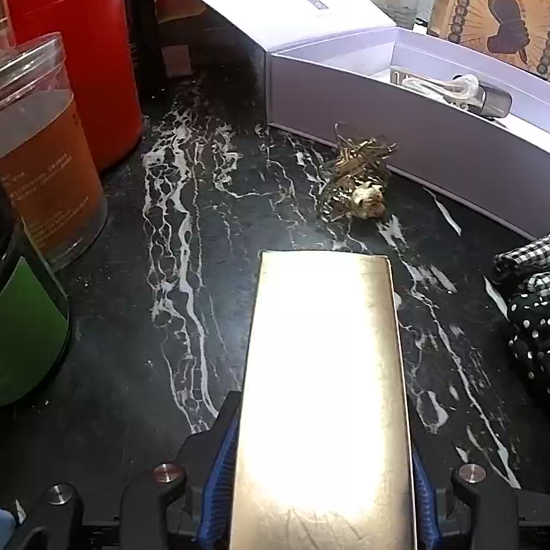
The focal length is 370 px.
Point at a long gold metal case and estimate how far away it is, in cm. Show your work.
Pixel: (326, 399)
Opposite edges: (240, 413), (407, 415)
Span in the image = sqrt((407 - 240)^2 + (415 - 413)^2) = 167 px
True span ≈ 4.4 cm
Distance from the camera = focal length * true span / span in the image = 370 * 4.4 / 167 = 9.7 cm
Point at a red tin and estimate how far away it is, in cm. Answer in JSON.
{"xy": [82, 55], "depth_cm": 14.4}
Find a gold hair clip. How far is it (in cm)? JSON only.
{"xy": [359, 182], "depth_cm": 17.9}
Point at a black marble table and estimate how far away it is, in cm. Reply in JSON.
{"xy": [172, 284], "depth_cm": 15.9}
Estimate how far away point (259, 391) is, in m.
0.097
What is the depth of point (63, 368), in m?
0.129
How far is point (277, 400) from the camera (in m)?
0.096
